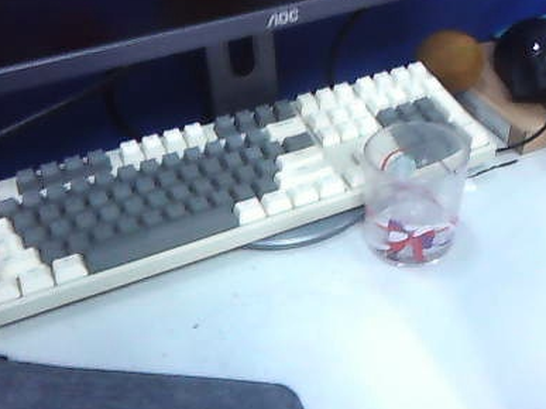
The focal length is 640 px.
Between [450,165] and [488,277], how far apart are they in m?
0.096

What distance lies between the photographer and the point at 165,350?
1.519ft

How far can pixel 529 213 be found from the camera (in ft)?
1.789

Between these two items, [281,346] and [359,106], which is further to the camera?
[359,106]

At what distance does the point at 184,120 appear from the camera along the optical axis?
66.0 cm

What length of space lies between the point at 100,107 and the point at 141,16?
206mm

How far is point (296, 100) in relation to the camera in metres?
0.613

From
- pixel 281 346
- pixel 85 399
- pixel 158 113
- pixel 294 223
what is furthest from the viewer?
pixel 158 113

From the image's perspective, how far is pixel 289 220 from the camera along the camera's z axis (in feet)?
1.728

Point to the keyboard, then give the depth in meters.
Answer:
(196,179), 0.541 meters

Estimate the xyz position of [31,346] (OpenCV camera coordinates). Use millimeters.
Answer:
(-175, 104, 477)

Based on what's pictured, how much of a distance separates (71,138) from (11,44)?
0.220m

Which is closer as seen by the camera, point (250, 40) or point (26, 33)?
point (26, 33)

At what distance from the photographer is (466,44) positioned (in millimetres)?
634

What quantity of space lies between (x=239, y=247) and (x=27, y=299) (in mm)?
166

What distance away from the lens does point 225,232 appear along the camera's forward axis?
0.513 m

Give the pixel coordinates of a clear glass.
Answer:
(415, 195)

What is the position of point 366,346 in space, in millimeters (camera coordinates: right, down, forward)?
(67, 102, 450)

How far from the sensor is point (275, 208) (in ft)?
1.713
